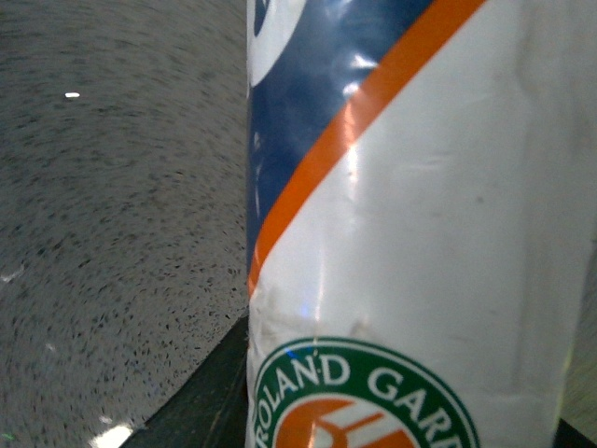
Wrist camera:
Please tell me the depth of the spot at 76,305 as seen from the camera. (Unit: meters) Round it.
Its depth is about 0.18 meters.
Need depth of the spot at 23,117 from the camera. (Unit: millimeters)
Its depth is about 189 millimeters.
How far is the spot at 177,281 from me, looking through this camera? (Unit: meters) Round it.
Roughly 0.19 meters.
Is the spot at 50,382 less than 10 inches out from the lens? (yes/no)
Yes
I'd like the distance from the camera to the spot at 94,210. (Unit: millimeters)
About 185 millimeters.
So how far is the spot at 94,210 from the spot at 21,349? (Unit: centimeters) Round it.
Approximately 7 centimeters.
